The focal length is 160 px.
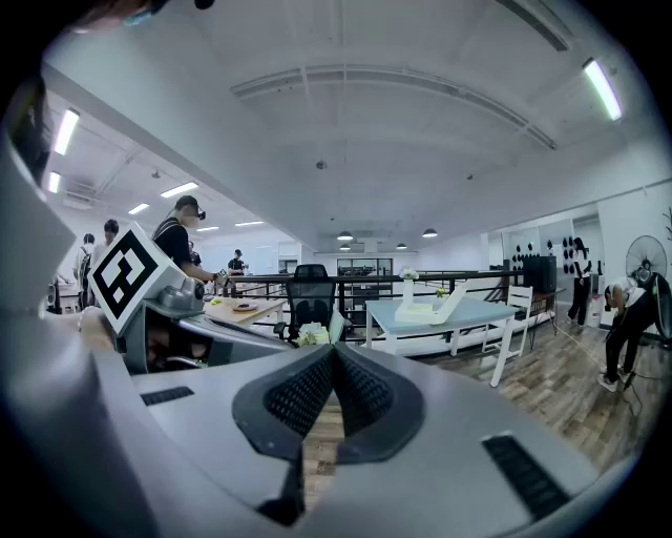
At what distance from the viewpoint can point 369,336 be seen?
1551 millimetres

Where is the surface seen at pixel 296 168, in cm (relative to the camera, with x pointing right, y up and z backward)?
(-88.3, 215.9, -317.4)

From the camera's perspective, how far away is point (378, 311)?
1218 mm

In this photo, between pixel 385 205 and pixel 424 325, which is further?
pixel 385 205

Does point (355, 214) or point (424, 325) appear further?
point (355, 214)

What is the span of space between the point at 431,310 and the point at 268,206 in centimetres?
321.9

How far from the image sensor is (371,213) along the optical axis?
5.365 metres

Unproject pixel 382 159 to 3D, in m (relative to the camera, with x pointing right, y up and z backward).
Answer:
(1.015, 2.306, -3.002)

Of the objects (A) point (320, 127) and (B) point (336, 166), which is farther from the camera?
(B) point (336, 166)

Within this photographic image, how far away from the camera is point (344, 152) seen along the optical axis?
2861mm

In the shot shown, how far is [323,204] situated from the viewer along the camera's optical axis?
4656 mm

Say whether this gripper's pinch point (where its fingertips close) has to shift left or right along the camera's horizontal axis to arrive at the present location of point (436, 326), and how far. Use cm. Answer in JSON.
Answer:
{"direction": "right", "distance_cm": 62.7}

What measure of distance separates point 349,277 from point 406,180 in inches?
135.37

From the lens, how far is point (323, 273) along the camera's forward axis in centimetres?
167.8

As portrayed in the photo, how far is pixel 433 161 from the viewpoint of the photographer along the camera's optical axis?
9.373ft

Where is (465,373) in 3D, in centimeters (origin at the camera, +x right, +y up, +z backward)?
(135.5, -113.5, -118.3)

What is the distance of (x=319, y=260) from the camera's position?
746.0cm

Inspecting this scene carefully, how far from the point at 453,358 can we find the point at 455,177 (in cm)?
418.9

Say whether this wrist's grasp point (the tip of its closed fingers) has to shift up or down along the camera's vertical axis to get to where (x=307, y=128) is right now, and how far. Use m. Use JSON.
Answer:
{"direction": "up", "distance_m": 2.441}

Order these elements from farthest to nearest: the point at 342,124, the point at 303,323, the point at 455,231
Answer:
the point at 455,231 > the point at 342,124 > the point at 303,323

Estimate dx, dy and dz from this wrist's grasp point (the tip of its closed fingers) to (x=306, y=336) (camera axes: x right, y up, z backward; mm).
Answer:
(-242, -543, -1131)

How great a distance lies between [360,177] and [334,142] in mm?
1197

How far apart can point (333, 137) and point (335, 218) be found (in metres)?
3.090

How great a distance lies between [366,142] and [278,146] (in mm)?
1705

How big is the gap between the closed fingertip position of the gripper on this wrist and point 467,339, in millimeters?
2637

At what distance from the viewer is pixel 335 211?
5118 mm

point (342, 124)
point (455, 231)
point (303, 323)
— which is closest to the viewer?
point (303, 323)
